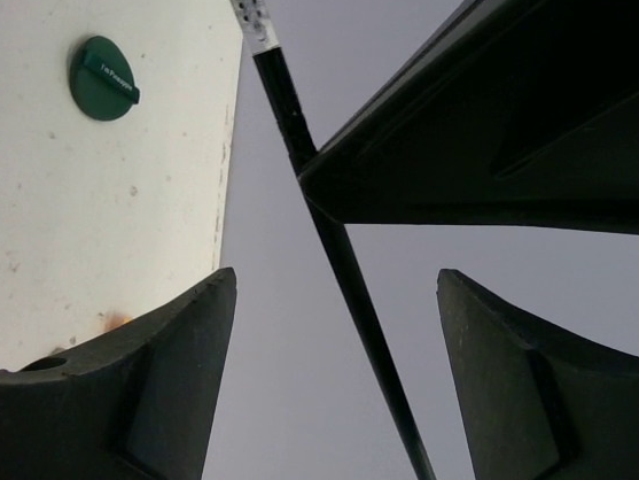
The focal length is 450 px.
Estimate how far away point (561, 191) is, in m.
0.080
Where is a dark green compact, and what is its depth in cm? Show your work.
Pixel: (103, 90)
Edges: (79, 47), (122, 115)
Size in the image = √((122 − 79)² + (115 − 47)²) = 80 px
Actual size ≈ 4.9 cm
Depth = focal length × actual size / size in the image = 450 × 4.9 / 80 = 27.6 cm
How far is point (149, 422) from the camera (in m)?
0.081
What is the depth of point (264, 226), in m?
0.485
